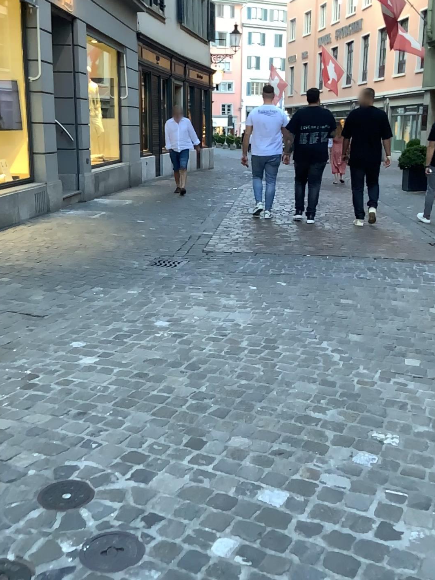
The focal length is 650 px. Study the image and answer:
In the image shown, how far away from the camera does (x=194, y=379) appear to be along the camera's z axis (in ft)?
10.6

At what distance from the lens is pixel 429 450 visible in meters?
2.55

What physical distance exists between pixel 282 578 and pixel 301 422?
3.29ft

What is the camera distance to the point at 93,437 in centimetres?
261

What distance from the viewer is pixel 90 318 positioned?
4.21 meters

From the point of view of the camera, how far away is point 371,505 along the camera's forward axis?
7.14 ft

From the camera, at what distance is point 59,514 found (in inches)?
83.0

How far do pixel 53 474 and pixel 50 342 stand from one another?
151cm

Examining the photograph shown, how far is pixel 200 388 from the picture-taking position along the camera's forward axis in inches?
123

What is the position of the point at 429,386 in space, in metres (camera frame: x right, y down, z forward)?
(1.05, 0.47, 3.20)

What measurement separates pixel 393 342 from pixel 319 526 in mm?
1948

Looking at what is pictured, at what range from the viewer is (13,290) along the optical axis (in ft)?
16.1

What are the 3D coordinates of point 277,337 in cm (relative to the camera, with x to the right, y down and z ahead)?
(35, 28, 386)

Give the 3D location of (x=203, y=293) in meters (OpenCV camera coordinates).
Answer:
(-0.10, 0.03, 4.74)

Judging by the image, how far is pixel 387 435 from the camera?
268cm
